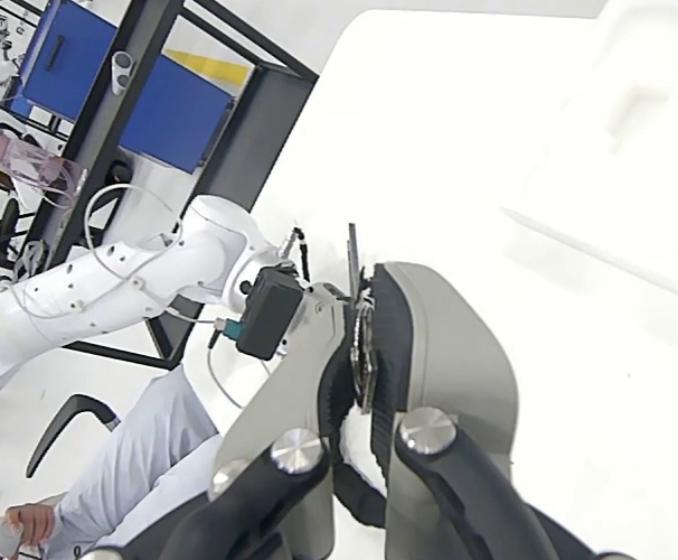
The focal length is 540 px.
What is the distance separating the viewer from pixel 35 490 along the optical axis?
302.5 centimetres

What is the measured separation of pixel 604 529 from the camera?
0.34m

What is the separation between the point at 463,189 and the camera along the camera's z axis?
0.53 m

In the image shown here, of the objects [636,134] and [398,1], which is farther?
[398,1]

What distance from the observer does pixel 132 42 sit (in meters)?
1.22

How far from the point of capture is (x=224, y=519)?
76 mm

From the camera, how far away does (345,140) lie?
711mm

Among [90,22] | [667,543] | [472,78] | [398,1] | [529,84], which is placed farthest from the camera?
[90,22]

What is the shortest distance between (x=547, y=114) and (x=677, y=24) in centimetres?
12.9

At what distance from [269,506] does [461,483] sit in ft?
0.09

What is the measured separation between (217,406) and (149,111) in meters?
1.85

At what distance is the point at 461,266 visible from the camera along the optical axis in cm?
50.8

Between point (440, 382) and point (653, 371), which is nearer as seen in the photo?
point (440, 382)

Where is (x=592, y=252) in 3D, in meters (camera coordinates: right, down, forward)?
(0.186, -0.020, 0.383)

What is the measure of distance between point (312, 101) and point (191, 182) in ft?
6.25

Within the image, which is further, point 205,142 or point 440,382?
point 205,142

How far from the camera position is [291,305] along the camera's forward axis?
435 mm

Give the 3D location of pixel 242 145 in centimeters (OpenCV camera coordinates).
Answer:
(-26.1, -35.6, 146.1)

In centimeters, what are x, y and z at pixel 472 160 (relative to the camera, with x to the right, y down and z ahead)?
(13.2, -12.0, 53.6)

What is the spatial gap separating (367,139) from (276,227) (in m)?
0.19

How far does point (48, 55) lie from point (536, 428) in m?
2.20

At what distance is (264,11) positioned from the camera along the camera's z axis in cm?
253.9

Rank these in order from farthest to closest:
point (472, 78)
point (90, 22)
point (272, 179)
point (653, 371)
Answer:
point (90, 22) → point (272, 179) → point (472, 78) → point (653, 371)
